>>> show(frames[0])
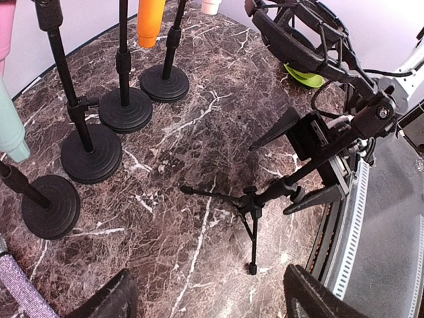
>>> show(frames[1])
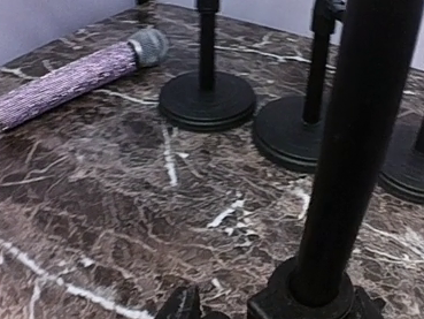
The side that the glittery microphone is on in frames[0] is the left.
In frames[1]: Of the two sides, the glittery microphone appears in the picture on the left.
